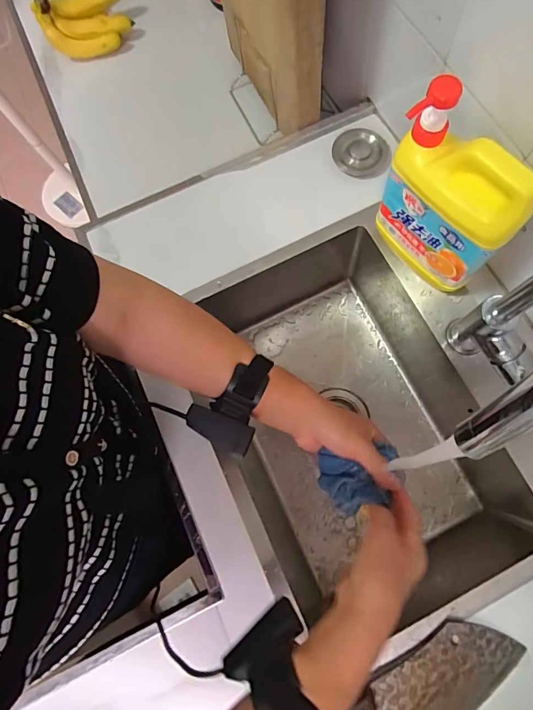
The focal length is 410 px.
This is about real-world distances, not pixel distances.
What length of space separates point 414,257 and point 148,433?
39.7 cm

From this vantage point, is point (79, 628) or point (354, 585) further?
point (79, 628)

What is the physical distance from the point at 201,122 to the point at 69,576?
100.8 centimetres

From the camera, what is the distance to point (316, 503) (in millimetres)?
694

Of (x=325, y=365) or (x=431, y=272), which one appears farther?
(x=325, y=365)

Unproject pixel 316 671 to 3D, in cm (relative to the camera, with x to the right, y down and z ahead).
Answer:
(3.8, 22.6, 32.2)

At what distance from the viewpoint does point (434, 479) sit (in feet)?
2.237

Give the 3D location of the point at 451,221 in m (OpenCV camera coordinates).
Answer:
(0.191, -0.138, 0.398)

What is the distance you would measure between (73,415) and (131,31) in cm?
85.6

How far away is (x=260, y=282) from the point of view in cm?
60.3

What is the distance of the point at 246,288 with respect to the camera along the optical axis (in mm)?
602

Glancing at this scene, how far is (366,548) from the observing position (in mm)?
366

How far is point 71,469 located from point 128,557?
0.664ft

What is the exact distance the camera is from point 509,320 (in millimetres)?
415

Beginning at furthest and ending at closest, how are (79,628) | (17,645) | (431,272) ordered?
1. (431,272)
2. (79,628)
3. (17,645)

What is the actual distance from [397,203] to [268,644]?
45.9 centimetres

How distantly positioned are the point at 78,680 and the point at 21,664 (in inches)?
11.82

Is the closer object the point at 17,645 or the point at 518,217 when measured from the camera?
the point at 17,645

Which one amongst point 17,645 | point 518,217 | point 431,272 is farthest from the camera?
point 431,272

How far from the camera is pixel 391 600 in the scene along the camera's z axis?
13.60 inches

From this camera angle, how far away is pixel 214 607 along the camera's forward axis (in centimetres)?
51.3

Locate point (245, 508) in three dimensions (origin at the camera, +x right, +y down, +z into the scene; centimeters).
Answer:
(-2.3, 17.9, 51.6)

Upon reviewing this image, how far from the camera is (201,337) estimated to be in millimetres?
392
